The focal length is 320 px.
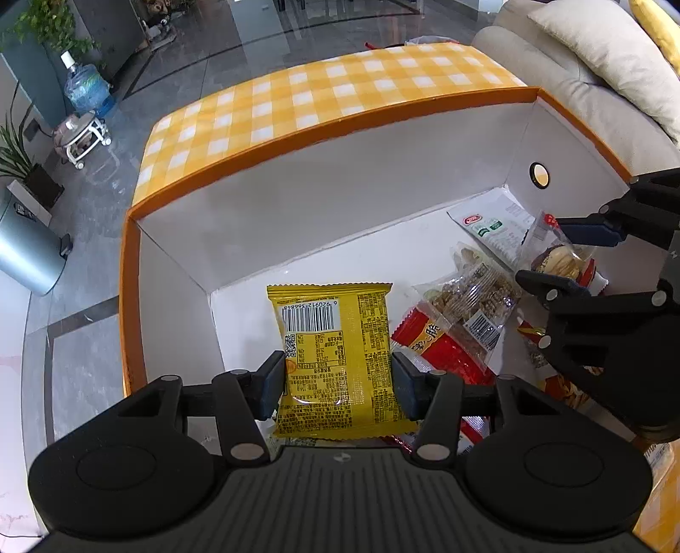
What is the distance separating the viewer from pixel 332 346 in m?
0.15

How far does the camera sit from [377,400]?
139mm

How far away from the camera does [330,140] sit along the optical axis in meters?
0.16

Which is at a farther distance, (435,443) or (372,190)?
(372,190)

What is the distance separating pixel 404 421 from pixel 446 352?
6.3 cm

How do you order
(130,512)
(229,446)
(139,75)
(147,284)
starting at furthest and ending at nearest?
(139,75) > (147,284) > (229,446) > (130,512)

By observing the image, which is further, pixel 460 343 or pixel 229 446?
pixel 460 343

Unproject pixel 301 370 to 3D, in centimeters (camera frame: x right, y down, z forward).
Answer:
(-1.9, 4.0, 14.3)

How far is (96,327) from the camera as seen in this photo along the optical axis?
2.331 ft

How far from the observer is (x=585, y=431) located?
54 millimetres

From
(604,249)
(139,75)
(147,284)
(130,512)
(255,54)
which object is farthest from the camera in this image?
(139,75)

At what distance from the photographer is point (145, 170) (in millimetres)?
341

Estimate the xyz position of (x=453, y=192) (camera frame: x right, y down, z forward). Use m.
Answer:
(0.093, -0.076, 0.245)

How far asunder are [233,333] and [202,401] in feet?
0.48

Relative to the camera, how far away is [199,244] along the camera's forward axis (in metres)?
0.19

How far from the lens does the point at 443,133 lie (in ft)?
0.60

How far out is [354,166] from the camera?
0.19 meters

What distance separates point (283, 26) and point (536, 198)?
2.22 m

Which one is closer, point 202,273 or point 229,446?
point 229,446

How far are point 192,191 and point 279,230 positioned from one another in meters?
0.07

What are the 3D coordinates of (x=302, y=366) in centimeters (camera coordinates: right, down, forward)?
(-1.8, 3.9, 14.4)

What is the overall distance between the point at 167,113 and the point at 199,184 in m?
1.49
